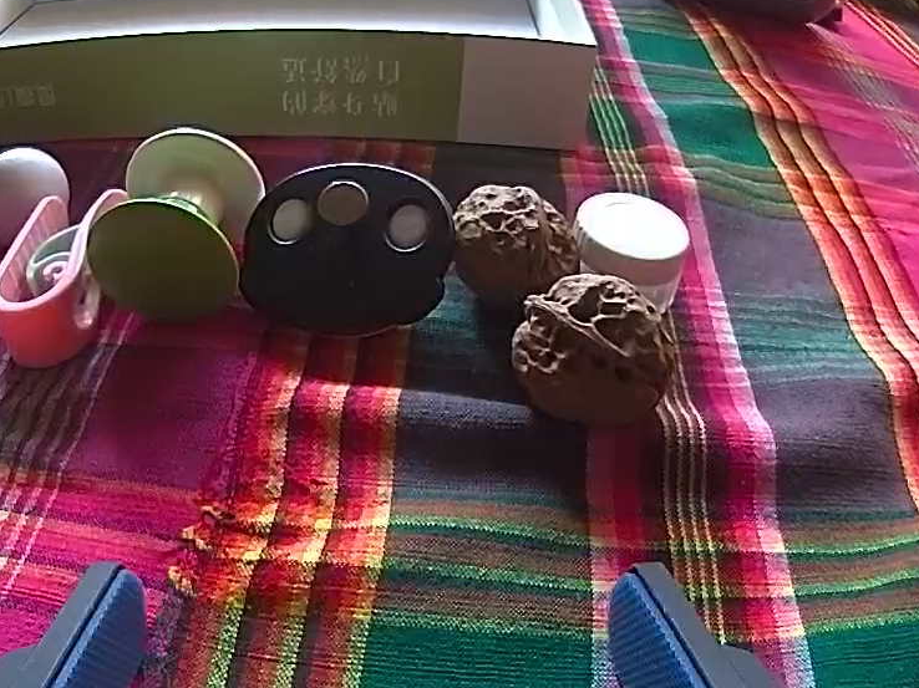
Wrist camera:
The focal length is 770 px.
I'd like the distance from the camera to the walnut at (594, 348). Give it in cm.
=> roughly 13.1 cm
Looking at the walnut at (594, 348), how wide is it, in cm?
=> roughly 3.1 cm
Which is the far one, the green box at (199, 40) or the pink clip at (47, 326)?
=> the green box
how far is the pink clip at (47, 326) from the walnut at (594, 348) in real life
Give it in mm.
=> roughly 110 mm
